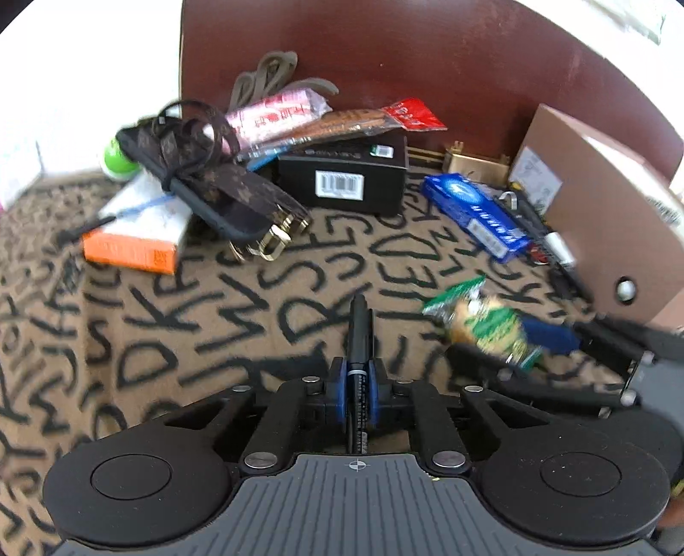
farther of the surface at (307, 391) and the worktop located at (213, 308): The worktop located at (213, 308)
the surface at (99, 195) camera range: 22.7 cm
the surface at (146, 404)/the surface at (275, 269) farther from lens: The surface at (275, 269)
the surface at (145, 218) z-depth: 17.1 cm
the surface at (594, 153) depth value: 22.3 cm
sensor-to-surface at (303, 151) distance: 23.5 cm
